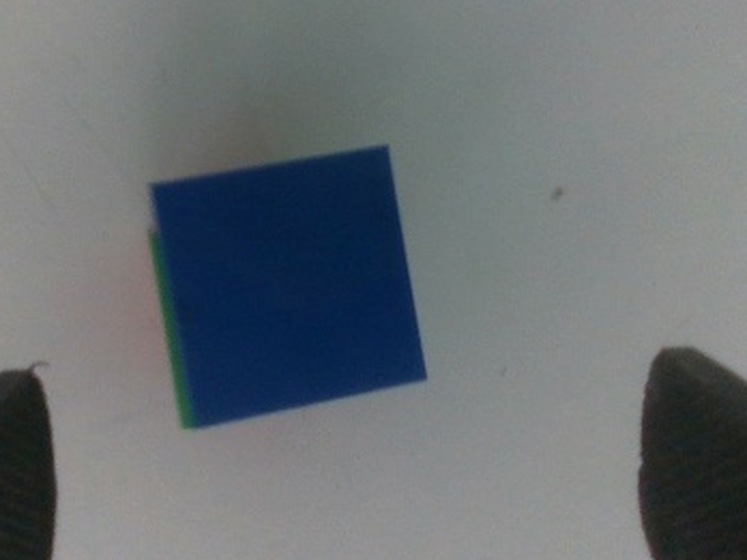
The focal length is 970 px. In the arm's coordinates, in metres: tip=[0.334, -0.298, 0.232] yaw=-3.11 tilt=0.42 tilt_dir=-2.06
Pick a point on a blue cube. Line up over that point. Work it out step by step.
Blue cube: pixel (288, 284)
Where the gripper would land: (268, 352)
Gap right in the image ≈ 0.004 m
Gap up in the image ≈ 0.013 m
Image right, in the arm's axes = (cos(yaw), sin(yaw)) = (cos(-3.11), sin(-3.11)) = (-1.000, -0.032)
Image up, in the arm's axes = (-sin(yaw), cos(yaw)) = (0.032, -1.000)
Move = gap right * image right + gap up * image up = 0.004 * (-1.000, -0.032) + 0.013 * (0.032, -1.000) = (-0.004, -0.013) m
New position = tip + move = (0.334, -0.298) + (-0.004, -0.013) = (0.330, -0.311) m
Distance to move = sqrt((-0.004)^2 + (-0.013)^2) = 0.014 m
Lined up to begin with (within 0.02 m)? 0.014 < 0.02, so yes
